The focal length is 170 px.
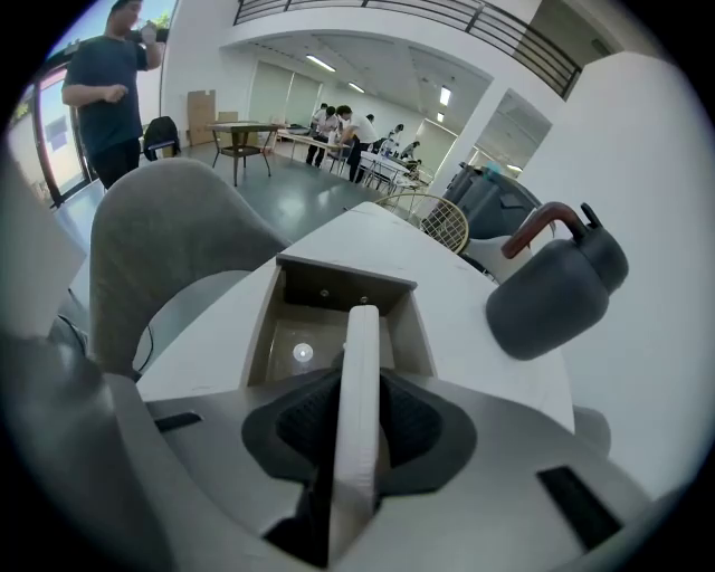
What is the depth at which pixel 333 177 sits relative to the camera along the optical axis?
8.350ft

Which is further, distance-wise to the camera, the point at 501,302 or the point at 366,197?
the point at 366,197

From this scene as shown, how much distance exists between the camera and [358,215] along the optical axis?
304 millimetres

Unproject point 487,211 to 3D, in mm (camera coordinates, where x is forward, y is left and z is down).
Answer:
(831, -759, -454)

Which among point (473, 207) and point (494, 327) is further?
point (473, 207)

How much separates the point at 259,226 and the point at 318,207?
163.9 centimetres

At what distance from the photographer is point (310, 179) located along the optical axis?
219.6 cm

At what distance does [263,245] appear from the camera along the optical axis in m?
0.347

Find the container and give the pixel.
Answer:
(334, 280)

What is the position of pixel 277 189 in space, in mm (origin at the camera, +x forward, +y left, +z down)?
(1727, 993, -1161)

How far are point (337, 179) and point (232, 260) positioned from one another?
2.799 m

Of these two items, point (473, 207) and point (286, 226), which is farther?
point (286, 226)

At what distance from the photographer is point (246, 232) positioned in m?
0.315

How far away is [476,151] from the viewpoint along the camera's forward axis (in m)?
3.486

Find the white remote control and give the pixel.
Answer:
(362, 335)

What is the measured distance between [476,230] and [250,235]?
3.806ft

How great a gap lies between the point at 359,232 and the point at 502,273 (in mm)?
984

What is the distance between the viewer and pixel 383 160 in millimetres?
1305

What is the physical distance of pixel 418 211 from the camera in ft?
7.783
